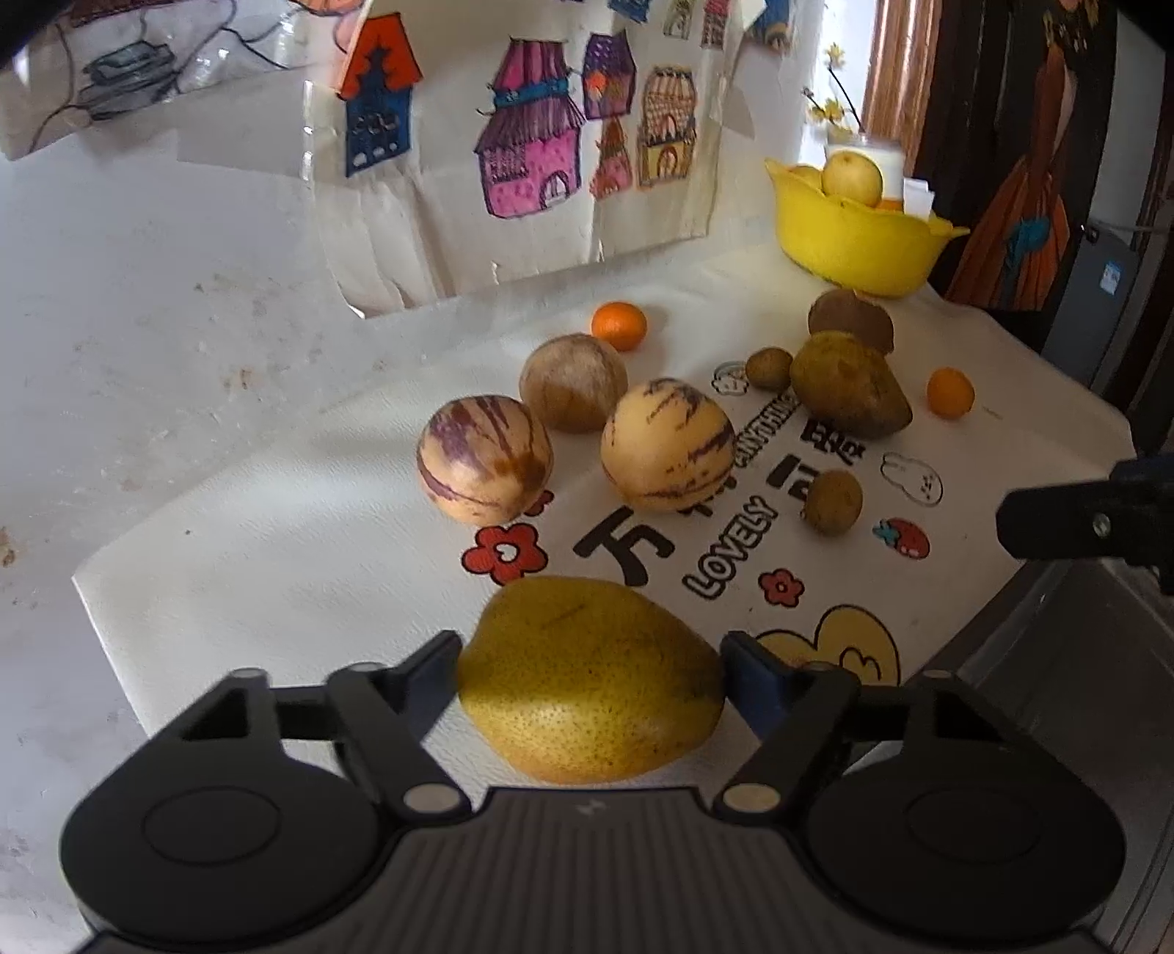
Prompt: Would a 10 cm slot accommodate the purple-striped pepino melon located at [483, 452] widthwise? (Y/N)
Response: Y

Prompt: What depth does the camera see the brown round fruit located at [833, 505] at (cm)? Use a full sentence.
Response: From the lens, the brown round fruit located at [833, 505] is about 20.9 cm away.

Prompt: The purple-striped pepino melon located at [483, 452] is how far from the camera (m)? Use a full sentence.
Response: Seen from the camera, the purple-striped pepino melon located at [483, 452] lies at a depth of 0.180 m.

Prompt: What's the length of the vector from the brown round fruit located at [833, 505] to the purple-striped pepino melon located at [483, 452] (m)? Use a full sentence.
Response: Going straight from the brown round fruit located at [833, 505] to the purple-striped pepino melon located at [483, 452] covers 0.141 m.

